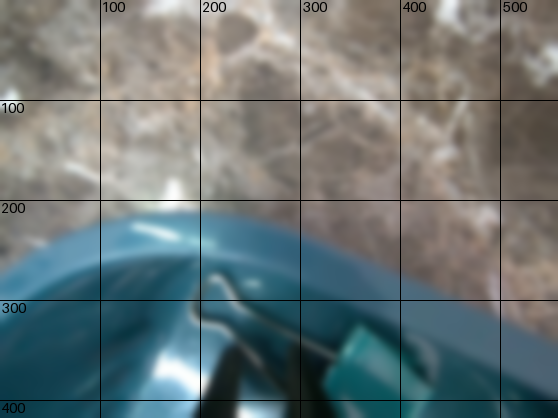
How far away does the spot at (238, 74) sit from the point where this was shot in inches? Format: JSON {"answer_in": 4.0}
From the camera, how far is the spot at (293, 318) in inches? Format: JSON {"answer_in": 3.6}
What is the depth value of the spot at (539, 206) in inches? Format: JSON {"answer_in": 3.9}
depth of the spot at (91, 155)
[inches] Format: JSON {"answer_in": 4.1}
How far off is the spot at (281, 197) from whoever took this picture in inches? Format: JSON {"answer_in": 4.0}
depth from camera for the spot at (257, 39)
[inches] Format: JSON {"answer_in": 4.0}
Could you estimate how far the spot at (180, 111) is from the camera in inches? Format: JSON {"answer_in": 4.1}
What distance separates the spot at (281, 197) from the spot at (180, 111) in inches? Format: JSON {"answer_in": 2.1}
